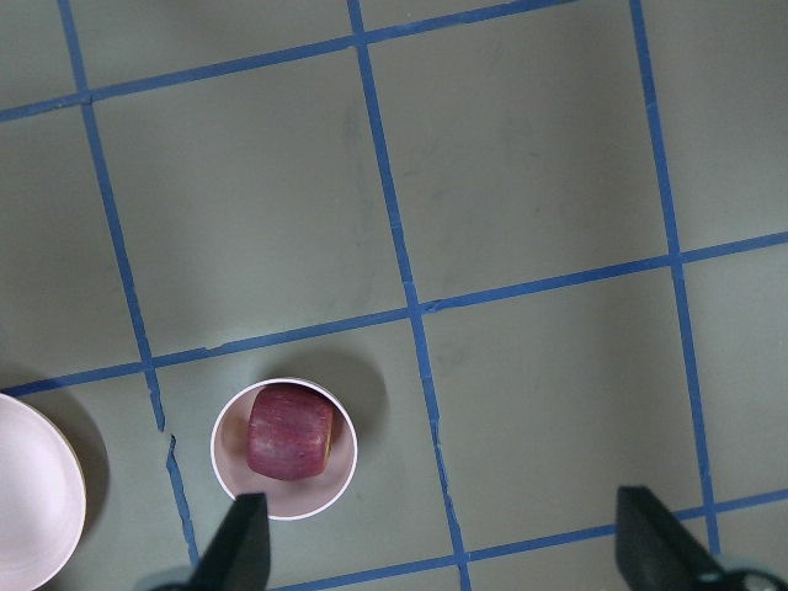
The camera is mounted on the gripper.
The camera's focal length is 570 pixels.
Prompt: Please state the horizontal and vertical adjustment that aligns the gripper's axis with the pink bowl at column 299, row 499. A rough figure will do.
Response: Left: 4in / down: 6in

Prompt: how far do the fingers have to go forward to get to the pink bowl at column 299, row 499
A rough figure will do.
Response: Approx. 12in

